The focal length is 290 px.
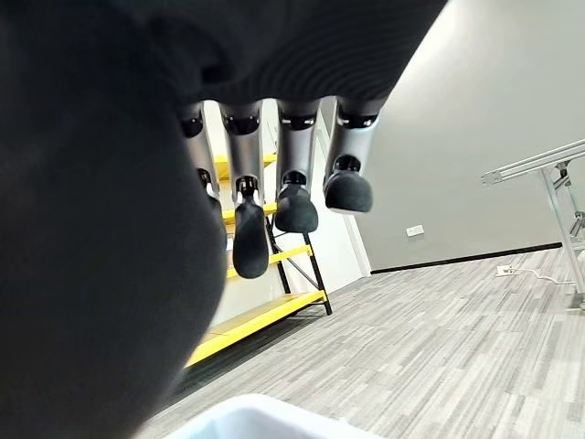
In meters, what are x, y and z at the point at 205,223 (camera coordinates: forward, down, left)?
(0.066, -0.002, 0.017)

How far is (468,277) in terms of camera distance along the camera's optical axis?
2.114 m

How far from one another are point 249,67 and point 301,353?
1737mm

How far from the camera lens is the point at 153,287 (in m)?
0.060

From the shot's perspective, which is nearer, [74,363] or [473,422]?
[74,363]

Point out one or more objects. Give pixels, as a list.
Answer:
- yellow rack [265, 316]

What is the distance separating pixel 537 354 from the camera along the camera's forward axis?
0.969 meters

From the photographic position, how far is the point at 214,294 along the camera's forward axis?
71 mm

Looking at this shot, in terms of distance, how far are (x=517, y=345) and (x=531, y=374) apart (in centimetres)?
21.1

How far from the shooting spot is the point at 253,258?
130 mm

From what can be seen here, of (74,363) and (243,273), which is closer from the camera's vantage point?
(74,363)

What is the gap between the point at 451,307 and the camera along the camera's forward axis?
1.639m

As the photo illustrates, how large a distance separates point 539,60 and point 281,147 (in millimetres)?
3019

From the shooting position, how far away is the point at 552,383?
2.647 ft

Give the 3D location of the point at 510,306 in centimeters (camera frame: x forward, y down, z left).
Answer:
(139.7, 35.4, -111.9)

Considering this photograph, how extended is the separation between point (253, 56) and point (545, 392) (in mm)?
1132

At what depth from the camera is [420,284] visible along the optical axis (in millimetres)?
2304

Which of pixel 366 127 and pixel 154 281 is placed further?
pixel 366 127
